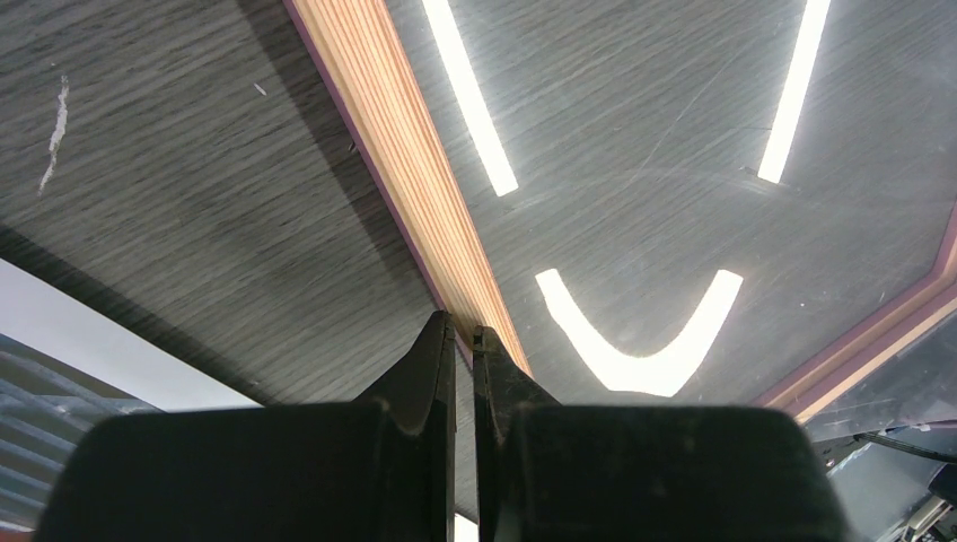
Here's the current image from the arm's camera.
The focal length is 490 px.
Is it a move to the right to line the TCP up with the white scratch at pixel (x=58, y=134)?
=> No.
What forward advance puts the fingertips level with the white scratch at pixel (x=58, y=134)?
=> 0.6 centimetres.
